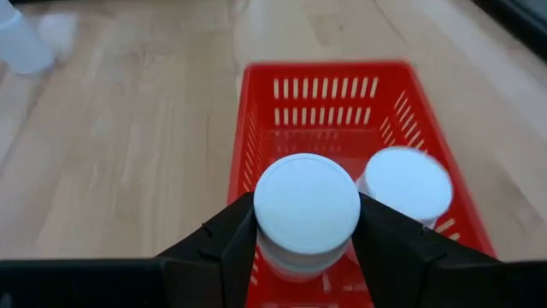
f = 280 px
For the white bottle at pixel <27, 54> and the round cap at pixel <306, 196>, which is farther from the camera?
=> the white bottle
Is the round cap at pixel <306, 196> more than 2 cm in width?
=> yes
